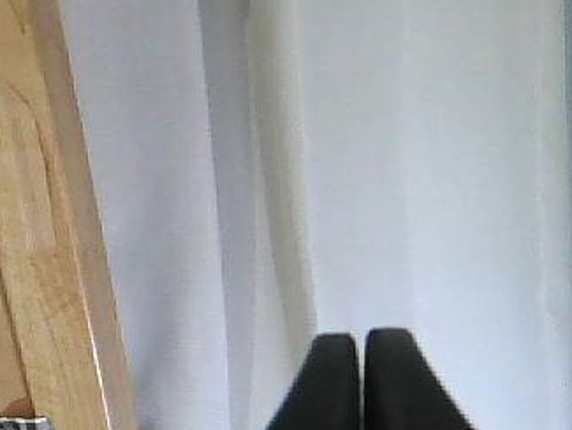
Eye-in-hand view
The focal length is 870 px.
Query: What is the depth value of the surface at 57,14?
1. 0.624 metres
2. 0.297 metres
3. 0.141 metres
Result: 1
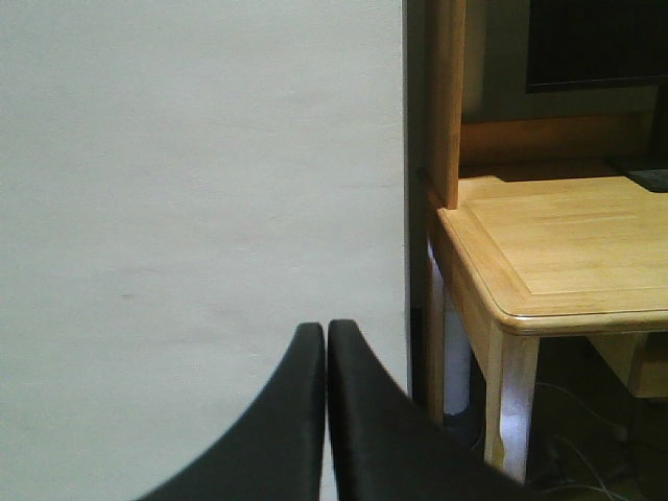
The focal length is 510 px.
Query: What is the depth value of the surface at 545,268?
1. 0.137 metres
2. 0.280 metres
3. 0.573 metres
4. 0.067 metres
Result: 3
